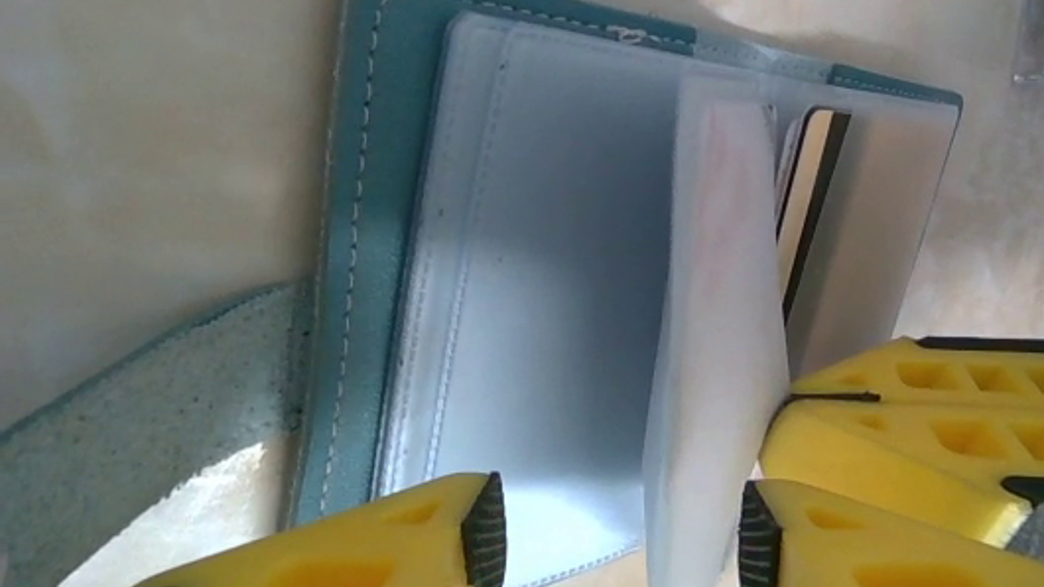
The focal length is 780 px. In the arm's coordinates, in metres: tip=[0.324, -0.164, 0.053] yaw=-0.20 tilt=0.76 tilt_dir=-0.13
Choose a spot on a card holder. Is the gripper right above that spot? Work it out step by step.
Card holder: pixel (391, 146)
Where the gripper would land: (462, 389)
Gap right in the picture ≈ -0.007 m
Gap up in the picture ≈ 0.039 m
Picture right, in the arm's axes = (cos(yaw), sin(yaw)) = (cos(-0.20), sin(-0.20)) = (0.980, -0.199)
Picture up, in the arm's axes = (-sin(yaw), cos(yaw)) = (0.199, 0.980)
Move = gap right × picture right + gap up × picture up = -0.007 × (0.980, -0.199) + 0.039 × (0.199, 0.980) = (0.001, 0.040) m
Target = tip + move = (0.324, -0.164) + (0.001, 0.040) = (0.325, -0.124) m
Distance to move = √(0.001² + 0.040²) = 0.040 m
Lined up (within 0.02 m)? 0.040 ≥ 0.02, so no
